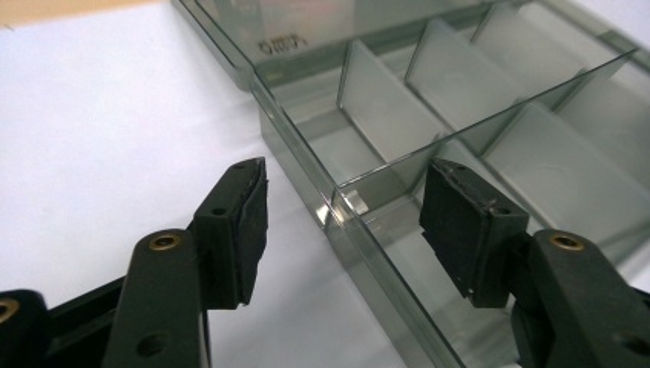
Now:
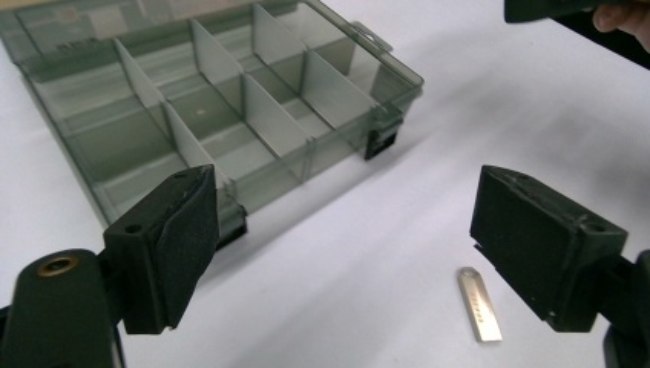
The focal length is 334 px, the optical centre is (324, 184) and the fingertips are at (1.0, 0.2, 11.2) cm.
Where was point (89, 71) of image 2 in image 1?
[308, 76]
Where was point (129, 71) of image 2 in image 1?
[352, 76]
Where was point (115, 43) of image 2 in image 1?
[351, 45]
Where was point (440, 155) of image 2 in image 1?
out of view
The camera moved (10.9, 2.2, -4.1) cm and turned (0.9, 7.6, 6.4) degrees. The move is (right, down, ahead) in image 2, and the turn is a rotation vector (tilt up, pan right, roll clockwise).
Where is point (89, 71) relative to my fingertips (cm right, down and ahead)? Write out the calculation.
In image 1: (308, 76)
Lens distortion: small
Without the rotation = (308, 76) rotated by (-0.9, -7.6, -6.4) degrees = (251, 85)
Shift in x = 251 - 89 = 162 px
Pixels from centre = 251 - 324 = -73 px
Depth = (focal length · move right - pixels from centre · move ahead) / shift = (334 · 10.9 - (-73) · (-4.1)) / 162 = (3640.6 - 299.3) / 162 = 3341.3 / 162 = 20.6 cm
Right of the camera ≈ -14.7 cm
Down from the camera ≈ -7.1 cm
Offset = (right, down, depth) - fingertips = (-14.7, -7.1, 20.6) - (1.0, 0.2, 11.2) = (-15.7, -7.3, 9.4) cm
Would the fingertips close on that exact spot? no
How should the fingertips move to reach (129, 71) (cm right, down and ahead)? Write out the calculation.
In image 1: (352, 76)
Lens distortion: small
Without the rotation = (352, 76) rotated by (-0.9, -7.6, -6.4) degrees = (296, 82)
Shift in x = 296 - 129 = 167 px
Pixels from centre = 296 - 324 = -28 px
Depth = (focal length · move right - pixels from centre · move ahead) / shift = (334 · 10.9 - (-28) · (-4.1)) / 167 = (3640.6 - 114.8) / 167 = 3525.8 / 167 = 21.1 cm
Right of the camera ≈ -12.5 cm
Down from the camera ≈ -7.2 cm
Offset = (right, down, depth) - fingertips = (-12.5, -7.2, 21.1) - (1.0, 0.2, 11.2) = (-13.5, -7.4, 9.9) cm
Would the fingertips close on that exact spot? no
